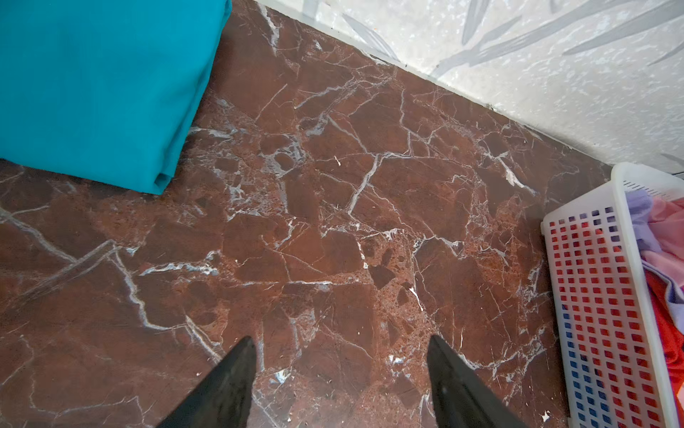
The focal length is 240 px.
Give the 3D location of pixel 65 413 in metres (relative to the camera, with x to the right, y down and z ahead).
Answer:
(-0.185, 0.126, 0.160)

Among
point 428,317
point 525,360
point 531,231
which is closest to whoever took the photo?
point 428,317

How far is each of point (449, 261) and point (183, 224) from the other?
0.938ft

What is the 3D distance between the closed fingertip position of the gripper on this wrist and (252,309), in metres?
0.142

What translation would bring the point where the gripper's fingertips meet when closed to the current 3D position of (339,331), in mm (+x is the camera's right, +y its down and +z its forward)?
(-1, 56, 137)

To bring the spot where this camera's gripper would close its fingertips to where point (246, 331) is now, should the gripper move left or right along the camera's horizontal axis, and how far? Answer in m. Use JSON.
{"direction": "left", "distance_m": 0.080}

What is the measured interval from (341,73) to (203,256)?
0.248 meters

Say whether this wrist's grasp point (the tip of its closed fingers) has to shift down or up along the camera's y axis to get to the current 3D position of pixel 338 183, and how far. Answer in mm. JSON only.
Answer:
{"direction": "up", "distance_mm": 82}

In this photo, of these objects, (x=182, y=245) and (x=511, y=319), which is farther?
(x=511, y=319)

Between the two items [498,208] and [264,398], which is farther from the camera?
[498,208]

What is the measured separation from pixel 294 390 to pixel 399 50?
16.20 inches

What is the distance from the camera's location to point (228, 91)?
0.246 m

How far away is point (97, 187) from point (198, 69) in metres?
0.123

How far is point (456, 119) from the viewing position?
351 millimetres

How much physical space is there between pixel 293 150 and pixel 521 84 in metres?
0.376

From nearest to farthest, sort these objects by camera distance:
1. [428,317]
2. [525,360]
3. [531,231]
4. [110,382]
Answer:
1. [110,382]
2. [428,317]
3. [525,360]
4. [531,231]

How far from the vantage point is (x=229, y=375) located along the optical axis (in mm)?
73

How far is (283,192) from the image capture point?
242mm

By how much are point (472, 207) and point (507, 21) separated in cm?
22.1

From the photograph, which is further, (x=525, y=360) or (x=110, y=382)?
(x=525, y=360)

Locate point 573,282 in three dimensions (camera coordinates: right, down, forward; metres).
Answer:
(0.299, 0.083, 0.307)

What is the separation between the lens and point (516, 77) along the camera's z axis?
1.197 feet

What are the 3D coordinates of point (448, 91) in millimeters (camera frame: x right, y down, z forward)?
(161, -170, 358)

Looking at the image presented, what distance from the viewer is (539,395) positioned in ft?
0.972

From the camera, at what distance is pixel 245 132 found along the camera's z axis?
0.795 ft

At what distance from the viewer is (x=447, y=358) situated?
78mm

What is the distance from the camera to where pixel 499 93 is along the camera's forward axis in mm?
394
